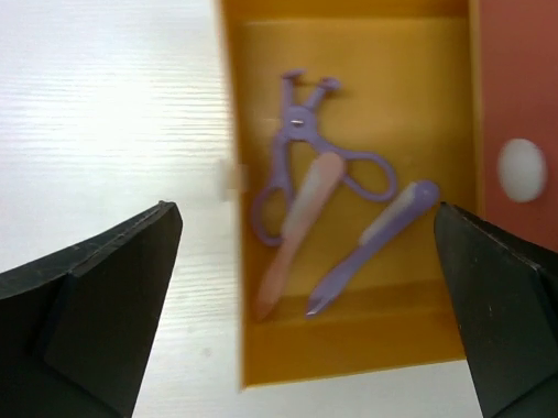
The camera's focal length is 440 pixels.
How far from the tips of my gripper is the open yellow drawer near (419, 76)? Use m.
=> about 0.142 meters
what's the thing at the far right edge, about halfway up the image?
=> It's a whitish rounded knob on a red surface.
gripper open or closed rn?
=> open
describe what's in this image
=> A gripper's two dark fingers frame a yellow-orange drawer or tray holding purple toy forceps or scissors and two slim toy tools, one pinkish-orange and one purple, on a white surface beside a red panel with a white knob.
